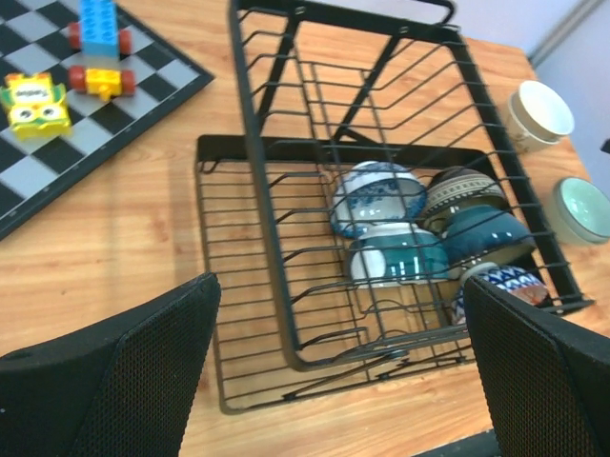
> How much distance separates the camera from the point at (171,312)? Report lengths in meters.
0.114 meters
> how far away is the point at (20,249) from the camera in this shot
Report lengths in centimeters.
41.1 centimeters
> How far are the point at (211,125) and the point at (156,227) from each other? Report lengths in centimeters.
16.0 centimeters
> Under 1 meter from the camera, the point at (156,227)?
yes
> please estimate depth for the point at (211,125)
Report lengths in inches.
21.3 inches
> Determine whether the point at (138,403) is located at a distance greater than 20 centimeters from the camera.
no
